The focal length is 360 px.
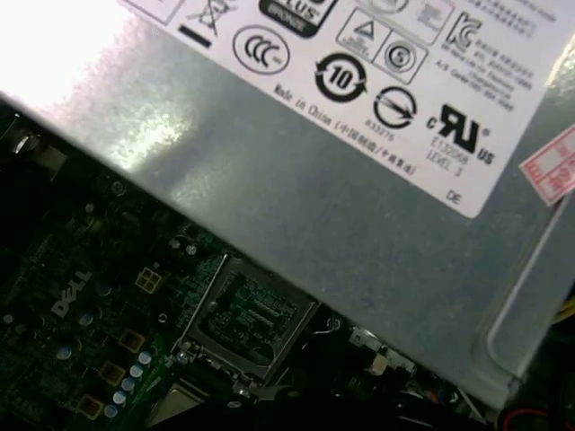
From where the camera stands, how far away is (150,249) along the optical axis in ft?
0.599

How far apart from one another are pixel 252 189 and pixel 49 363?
19.0 cm

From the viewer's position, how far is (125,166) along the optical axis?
46 millimetres

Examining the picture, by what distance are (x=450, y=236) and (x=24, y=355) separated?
0.693ft

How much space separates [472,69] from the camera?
48mm

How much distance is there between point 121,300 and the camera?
18.1cm

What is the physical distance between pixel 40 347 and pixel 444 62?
8.38 inches

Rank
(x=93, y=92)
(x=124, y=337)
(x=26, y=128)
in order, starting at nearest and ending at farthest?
(x=93, y=92)
(x=26, y=128)
(x=124, y=337)

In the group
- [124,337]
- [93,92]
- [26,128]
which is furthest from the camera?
[124,337]

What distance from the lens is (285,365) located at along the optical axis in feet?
0.599

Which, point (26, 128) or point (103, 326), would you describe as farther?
point (103, 326)

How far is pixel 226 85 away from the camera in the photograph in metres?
0.046

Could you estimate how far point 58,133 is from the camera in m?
0.046

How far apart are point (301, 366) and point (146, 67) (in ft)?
0.555

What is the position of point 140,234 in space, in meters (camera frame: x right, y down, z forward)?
(-0.076, 0.008, 0.183)

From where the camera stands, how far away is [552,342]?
0.613 ft

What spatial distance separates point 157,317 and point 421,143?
169mm

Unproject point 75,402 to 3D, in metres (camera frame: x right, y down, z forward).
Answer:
(-0.107, 0.092, 0.176)

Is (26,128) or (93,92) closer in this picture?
(93,92)

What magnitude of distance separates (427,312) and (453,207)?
1.4 cm

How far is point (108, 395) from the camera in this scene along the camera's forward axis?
0.563ft

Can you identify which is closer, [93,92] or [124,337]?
[93,92]

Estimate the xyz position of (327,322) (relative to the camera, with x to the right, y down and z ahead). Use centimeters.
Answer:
(2.1, 5.4, 18.5)
